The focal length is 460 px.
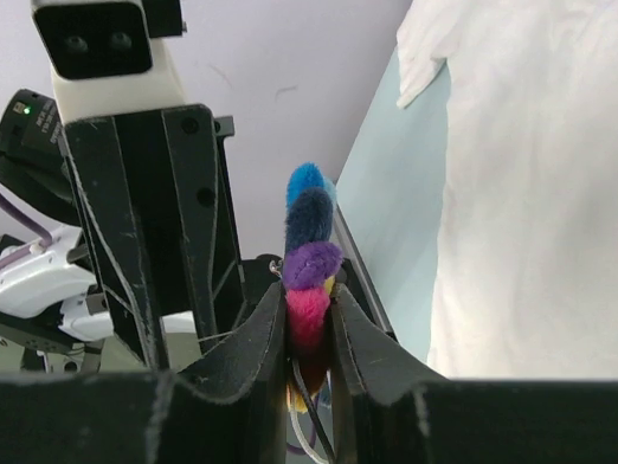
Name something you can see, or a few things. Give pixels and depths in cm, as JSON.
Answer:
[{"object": "brooch", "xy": [311, 261], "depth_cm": 11.4}]

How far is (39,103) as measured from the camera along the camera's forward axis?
0.270 m

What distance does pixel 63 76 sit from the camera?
21.0 cm

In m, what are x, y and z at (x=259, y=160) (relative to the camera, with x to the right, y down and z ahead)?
(-0.078, -0.113, 0.737)

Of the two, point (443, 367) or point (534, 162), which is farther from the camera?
point (443, 367)

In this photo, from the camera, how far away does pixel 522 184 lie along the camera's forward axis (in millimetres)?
323

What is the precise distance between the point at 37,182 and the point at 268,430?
0.276 metres

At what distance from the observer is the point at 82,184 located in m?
0.191

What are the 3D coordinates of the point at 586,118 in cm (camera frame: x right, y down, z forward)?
(17.2, -7.0, 28.3)

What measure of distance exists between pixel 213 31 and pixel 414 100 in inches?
11.73

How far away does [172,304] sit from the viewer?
0.686ft

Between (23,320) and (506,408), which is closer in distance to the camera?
(506,408)

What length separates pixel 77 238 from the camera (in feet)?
1.259

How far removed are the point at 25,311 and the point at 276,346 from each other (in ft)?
1.551

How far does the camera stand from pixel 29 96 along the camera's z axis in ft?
0.885

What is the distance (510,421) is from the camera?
0.105ft

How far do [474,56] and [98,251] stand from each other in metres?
0.370

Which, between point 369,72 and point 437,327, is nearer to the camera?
point 437,327
